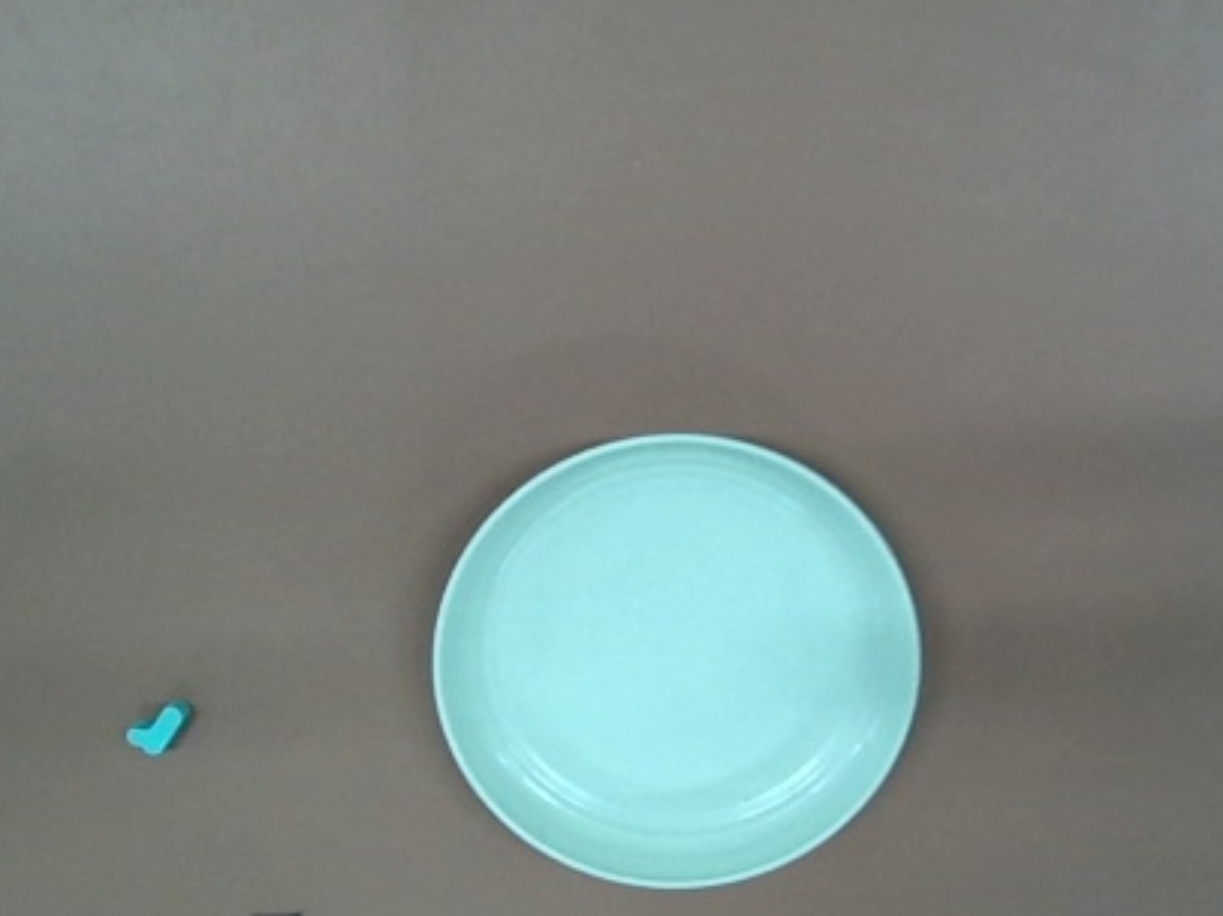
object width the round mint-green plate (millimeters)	196
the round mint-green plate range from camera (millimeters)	494
